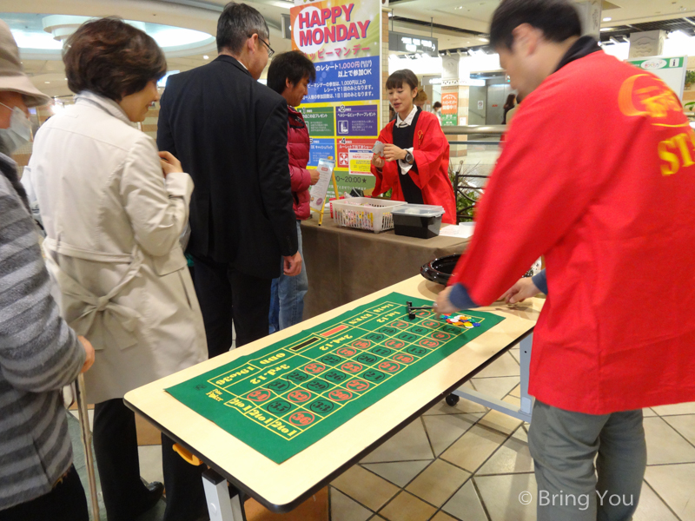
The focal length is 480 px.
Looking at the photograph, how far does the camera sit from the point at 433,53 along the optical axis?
1035 cm

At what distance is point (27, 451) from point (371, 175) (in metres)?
3.39

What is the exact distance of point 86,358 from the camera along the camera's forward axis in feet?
3.33

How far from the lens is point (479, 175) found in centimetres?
405

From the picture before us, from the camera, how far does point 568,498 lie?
1.07m

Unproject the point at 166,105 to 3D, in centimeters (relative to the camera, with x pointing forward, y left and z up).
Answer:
(204, 78, 66)

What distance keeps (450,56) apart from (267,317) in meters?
15.4

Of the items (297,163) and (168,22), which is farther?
(168,22)

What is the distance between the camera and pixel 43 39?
11648 millimetres

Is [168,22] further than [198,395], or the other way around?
[168,22]

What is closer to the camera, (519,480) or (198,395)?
(198,395)

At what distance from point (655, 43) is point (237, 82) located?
13336 mm

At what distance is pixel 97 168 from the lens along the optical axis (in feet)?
4.03

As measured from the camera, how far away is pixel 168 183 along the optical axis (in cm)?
144

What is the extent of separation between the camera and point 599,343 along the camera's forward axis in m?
0.95

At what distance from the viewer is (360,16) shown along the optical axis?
373 cm

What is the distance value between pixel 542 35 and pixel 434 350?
0.85m

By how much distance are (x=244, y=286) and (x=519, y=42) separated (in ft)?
4.94

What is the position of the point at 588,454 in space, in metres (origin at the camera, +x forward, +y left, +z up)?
(1.07, -0.54, -0.43)

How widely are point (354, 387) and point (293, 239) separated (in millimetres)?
1066

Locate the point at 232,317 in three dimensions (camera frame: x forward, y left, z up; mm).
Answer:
(2367, 572, -283)

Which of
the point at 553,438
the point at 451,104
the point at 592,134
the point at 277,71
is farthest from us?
the point at 451,104

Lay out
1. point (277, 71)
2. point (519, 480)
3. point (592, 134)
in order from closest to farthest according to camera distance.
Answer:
point (592, 134) < point (519, 480) < point (277, 71)
